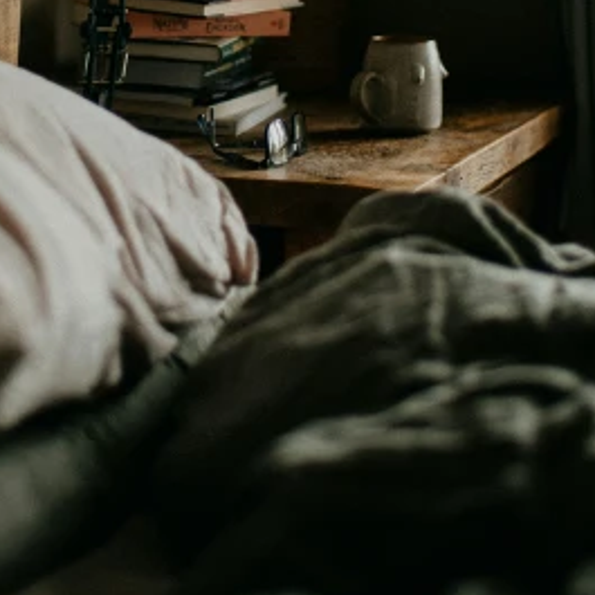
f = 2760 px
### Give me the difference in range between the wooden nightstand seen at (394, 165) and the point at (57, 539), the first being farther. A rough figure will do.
1.0m

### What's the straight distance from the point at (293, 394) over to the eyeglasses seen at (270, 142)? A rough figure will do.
0.9m

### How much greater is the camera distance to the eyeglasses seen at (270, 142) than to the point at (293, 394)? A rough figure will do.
0.9m

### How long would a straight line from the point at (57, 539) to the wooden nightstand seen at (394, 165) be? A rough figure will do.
1.0m

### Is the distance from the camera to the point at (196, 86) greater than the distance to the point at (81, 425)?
yep

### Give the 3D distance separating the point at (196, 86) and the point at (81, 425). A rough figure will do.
1.0m

